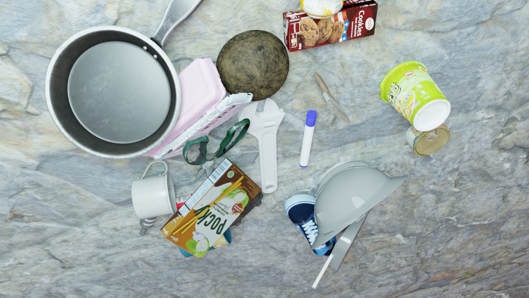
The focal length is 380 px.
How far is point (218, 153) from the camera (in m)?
0.706
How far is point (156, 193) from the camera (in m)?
0.697
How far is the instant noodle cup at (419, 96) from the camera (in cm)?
70.1
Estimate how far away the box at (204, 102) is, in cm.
61.9
